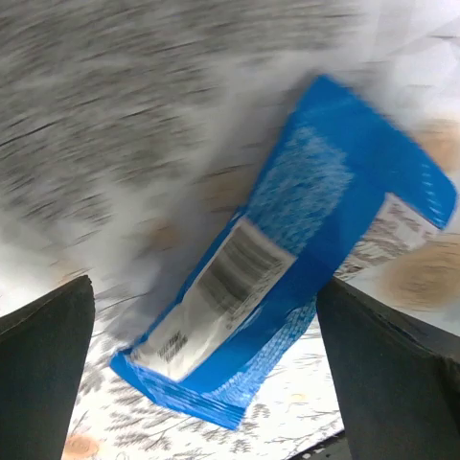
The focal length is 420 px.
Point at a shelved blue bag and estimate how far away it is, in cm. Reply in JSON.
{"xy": [354, 196], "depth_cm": 12.8}
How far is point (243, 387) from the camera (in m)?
0.160
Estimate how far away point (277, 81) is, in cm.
11.6
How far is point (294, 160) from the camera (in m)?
0.125
